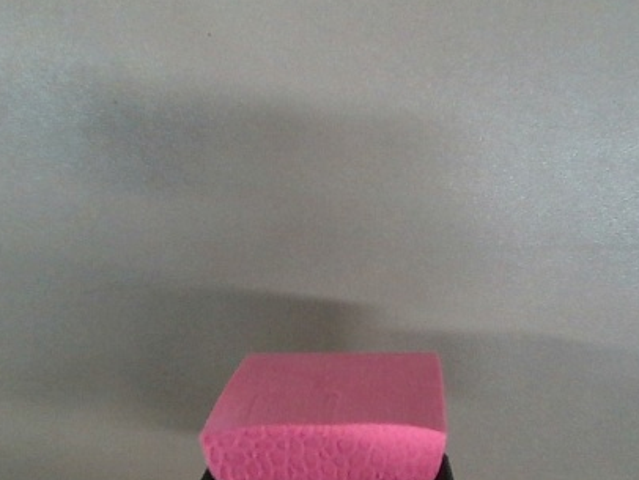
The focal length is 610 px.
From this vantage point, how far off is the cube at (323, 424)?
It's roughly 13.5 cm from the lens.
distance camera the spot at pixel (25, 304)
It's about 27.8 cm away.
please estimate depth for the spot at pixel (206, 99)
The spot at pixel (206, 99) sits about 25.4 cm away.
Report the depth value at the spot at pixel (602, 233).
23.8 cm or so.
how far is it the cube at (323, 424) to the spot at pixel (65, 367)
Close to 18.4 cm.
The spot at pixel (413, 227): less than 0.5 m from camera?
yes
